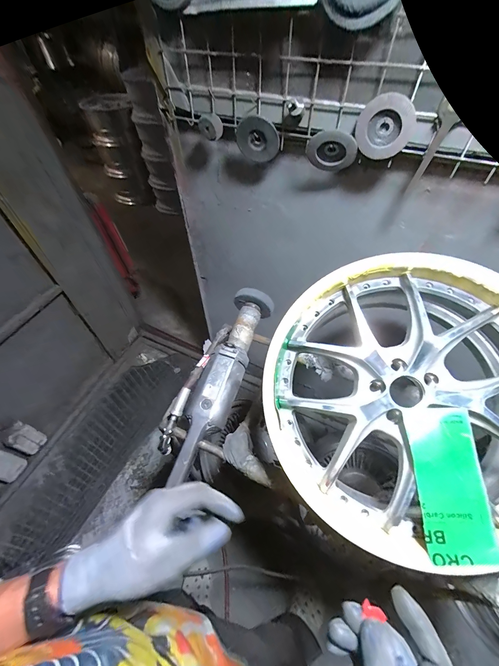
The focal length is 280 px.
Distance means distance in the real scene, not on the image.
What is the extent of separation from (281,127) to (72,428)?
4.608ft

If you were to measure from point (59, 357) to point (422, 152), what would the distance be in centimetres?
155.0

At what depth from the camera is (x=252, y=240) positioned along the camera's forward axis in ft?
2.865

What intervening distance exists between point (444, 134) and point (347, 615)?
0.674 meters

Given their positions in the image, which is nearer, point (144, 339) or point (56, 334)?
point (56, 334)

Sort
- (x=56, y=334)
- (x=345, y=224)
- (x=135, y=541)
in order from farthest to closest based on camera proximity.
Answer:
(x=56, y=334), (x=345, y=224), (x=135, y=541)

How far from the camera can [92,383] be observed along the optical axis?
4.641 ft

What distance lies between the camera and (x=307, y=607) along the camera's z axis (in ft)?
2.966

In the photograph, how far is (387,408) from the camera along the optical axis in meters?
0.505

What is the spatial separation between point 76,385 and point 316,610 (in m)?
1.321

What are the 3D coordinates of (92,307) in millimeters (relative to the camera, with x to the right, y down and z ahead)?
(-854, -137, 1529)

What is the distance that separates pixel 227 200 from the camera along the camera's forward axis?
838 millimetres

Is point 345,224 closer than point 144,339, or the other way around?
point 345,224

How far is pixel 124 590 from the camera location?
261 mm

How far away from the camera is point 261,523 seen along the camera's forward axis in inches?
43.44

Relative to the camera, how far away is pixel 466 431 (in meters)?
0.457

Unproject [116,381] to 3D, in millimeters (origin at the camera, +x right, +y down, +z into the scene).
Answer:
(-682, 246, 1441)

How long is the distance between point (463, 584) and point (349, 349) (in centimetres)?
41.5

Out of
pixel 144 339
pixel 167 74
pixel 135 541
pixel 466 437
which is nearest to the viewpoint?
pixel 135 541

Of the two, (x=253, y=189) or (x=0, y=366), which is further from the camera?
(x=0, y=366)

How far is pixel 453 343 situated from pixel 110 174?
2.705 metres

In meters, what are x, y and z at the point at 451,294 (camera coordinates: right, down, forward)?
(0.396, -0.075, 0.551)

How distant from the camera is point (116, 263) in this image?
134.0 centimetres
